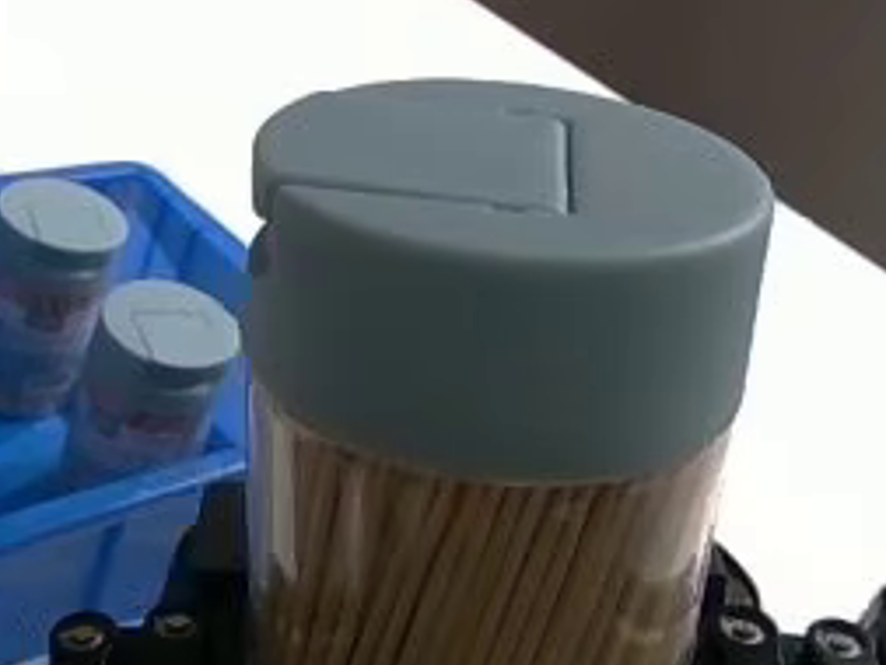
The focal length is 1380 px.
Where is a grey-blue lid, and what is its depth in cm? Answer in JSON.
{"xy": [509, 274], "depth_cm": 12.3}
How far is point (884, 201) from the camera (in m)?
3.01
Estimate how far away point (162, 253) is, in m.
0.58
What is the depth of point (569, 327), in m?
0.12
